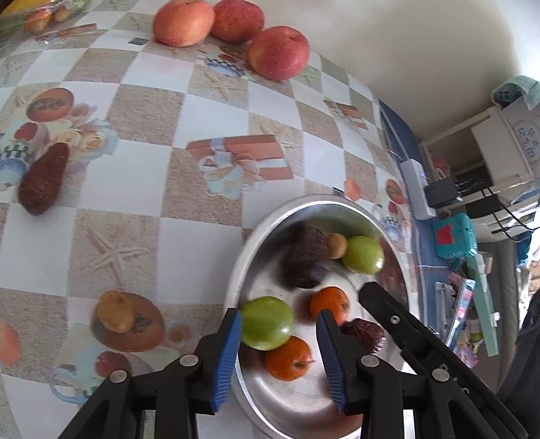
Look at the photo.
Question: What's the distance between the spot at pixel (338,237) and the checkered bench cloth at (146,103)?
Answer: 21 cm

Question: Range to the spot at pixel (281,90)?
Answer: 28 cm

Question: How much distance separates the camera from the checkered bench cloth at (146,103)?
Answer: 18 cm

